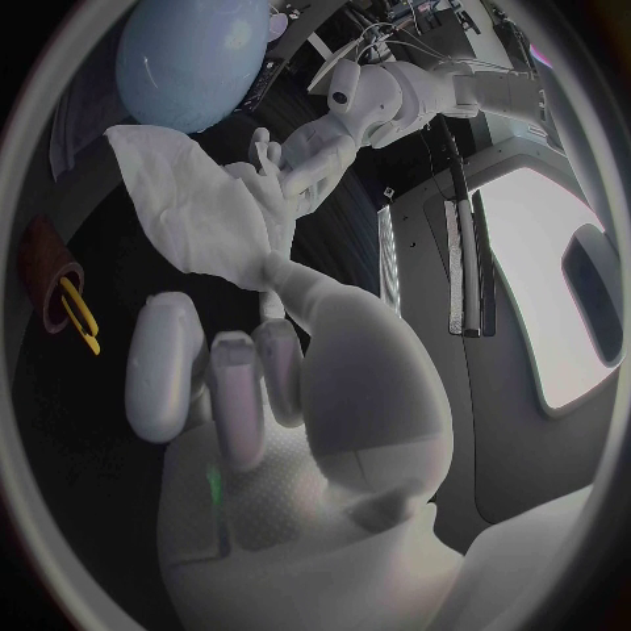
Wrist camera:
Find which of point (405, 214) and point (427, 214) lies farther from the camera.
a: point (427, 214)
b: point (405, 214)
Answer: b
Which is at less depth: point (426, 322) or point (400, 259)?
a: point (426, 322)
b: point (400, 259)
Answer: a
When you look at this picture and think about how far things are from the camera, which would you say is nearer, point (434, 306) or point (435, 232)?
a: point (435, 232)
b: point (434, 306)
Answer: b
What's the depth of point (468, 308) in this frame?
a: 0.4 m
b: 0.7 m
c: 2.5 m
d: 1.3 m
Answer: a
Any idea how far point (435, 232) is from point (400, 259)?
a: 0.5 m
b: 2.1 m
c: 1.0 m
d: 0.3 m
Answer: a
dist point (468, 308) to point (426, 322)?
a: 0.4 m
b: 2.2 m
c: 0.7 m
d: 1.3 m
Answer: d
